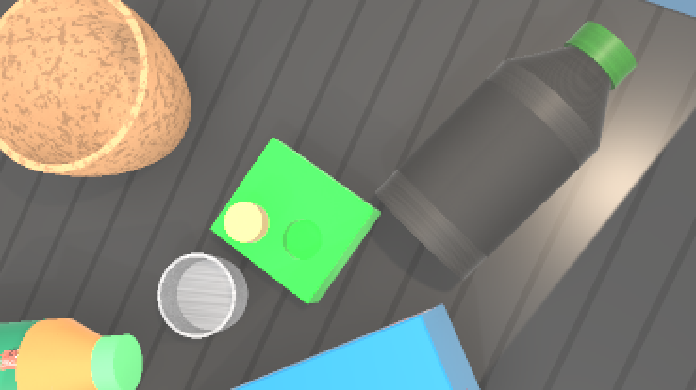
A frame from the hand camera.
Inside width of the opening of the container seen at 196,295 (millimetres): 40 millimetres
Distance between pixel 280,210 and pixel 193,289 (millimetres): 70 millimetres
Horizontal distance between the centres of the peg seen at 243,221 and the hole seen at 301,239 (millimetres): 29 millimetres
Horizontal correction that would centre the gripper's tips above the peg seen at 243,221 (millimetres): 112 millimetres
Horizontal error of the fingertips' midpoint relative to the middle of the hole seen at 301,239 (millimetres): 85 millimetres
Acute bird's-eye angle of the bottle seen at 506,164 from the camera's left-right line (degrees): 45°
